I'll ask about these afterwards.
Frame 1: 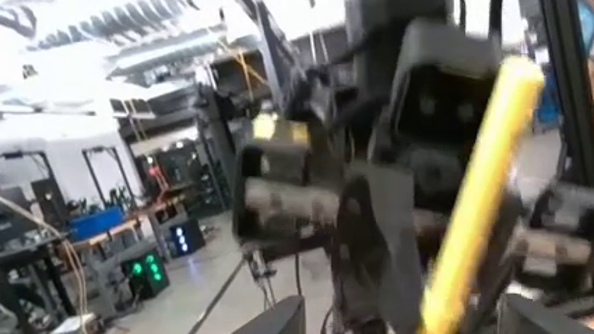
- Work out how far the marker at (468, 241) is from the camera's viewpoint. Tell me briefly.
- Maybe 5.3 in.
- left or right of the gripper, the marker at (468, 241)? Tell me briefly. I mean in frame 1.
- Right!
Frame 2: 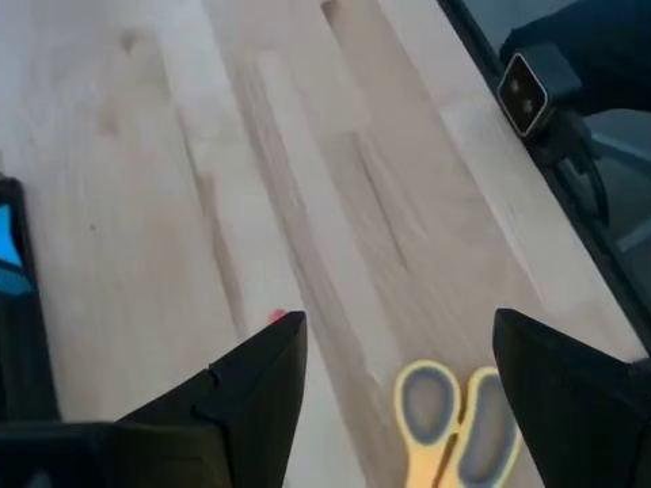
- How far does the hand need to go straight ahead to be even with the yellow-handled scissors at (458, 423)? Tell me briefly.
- Roughly 4.2 in.
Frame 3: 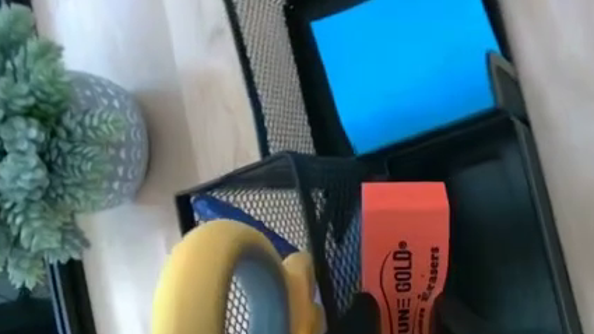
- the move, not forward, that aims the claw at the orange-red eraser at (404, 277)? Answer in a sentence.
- I'd say 0.0 in to the right and 0.4 in up.
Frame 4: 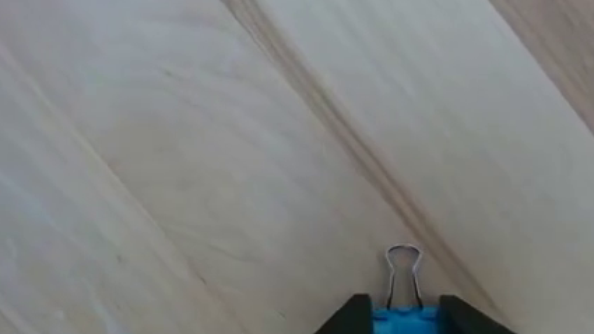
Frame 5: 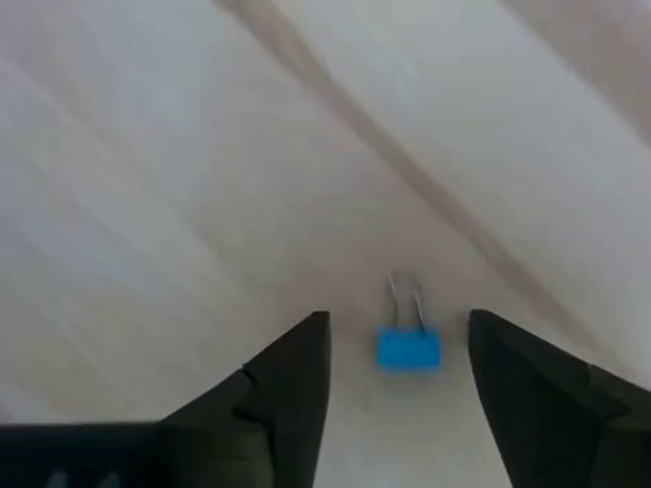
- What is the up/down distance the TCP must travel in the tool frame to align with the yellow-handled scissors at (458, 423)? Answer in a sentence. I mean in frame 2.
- Offset is 5.0 in down.
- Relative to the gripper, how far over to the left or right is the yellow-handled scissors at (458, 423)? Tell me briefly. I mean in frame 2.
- Maybe 1.9 in to the right.
